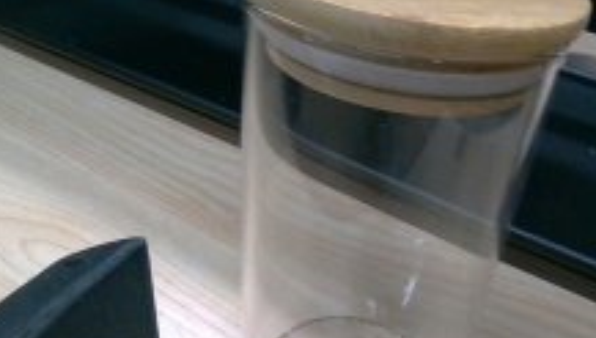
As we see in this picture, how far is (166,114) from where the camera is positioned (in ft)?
1.09

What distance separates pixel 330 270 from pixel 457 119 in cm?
4.1

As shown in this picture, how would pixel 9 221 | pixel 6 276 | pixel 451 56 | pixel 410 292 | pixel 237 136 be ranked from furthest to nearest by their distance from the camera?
1. pixel 237 136
2. pixel 9 221
3. pixel 6 276
4. pixel 410 292
5. pixel 451 56

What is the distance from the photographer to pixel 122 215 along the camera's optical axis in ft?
0.84

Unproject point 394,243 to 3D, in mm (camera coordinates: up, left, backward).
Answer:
(-14, -19, -115)

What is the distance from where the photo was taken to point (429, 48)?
0.09 m

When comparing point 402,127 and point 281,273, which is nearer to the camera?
point 402,127

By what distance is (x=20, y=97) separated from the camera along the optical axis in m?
0.34

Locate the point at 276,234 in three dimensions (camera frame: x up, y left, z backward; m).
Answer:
(-0.014, 0.004, -0.126)

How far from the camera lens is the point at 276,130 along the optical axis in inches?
4.56

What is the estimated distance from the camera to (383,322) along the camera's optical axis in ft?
0.41

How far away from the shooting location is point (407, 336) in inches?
5.03

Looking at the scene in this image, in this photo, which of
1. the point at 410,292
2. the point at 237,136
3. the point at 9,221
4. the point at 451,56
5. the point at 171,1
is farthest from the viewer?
the point at 171,1

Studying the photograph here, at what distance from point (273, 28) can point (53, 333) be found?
6.0 cm

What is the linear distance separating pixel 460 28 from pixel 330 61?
2.2 cm

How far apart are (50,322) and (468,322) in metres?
0.10

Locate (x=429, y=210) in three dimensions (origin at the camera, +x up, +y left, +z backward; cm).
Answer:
(-0.8, -2.5, -11.1)

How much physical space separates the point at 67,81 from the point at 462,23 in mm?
309

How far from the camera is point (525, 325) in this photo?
8.16 inches

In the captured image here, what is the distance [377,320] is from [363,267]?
14mm

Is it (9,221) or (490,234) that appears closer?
(490,234)

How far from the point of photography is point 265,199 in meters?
0.13
